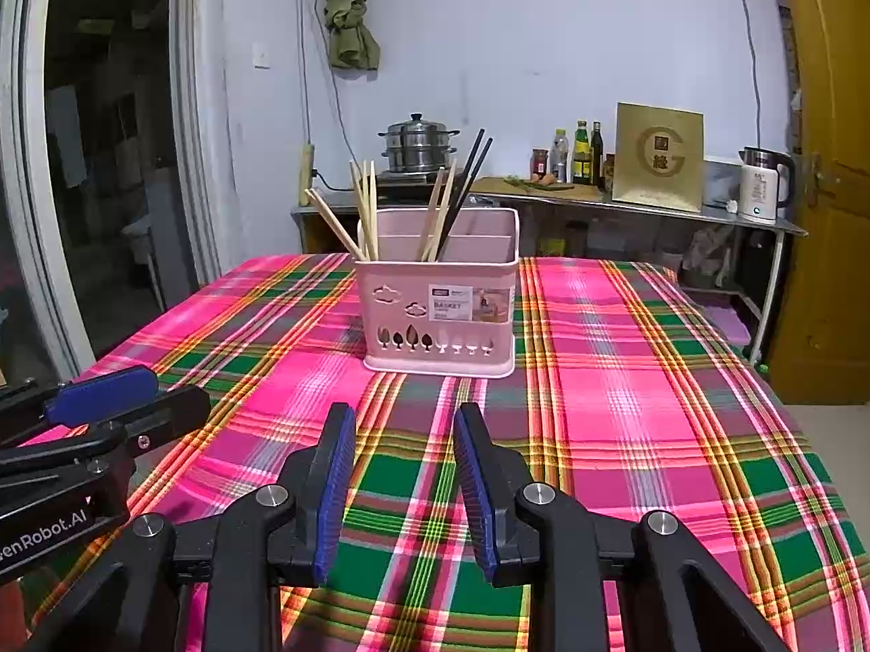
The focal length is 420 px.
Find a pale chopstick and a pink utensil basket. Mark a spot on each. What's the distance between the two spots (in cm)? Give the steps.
Pale chopstick: at (428, 225), depth ≈ 37.3 cm
Pink utensil basket: at (431, 317), depth ≈ 37.3 cm
Gap across the image ≈ 8.3 cm
Depth gap = 37.3 − 37.3 = 0.0 cm
Total distance = √(gap across the image² + depth gap²) = √(8.3² + 0.0²) = 8.3 cm
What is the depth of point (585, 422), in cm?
30.3
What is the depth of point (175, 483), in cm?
26.3
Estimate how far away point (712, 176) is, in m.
1.123
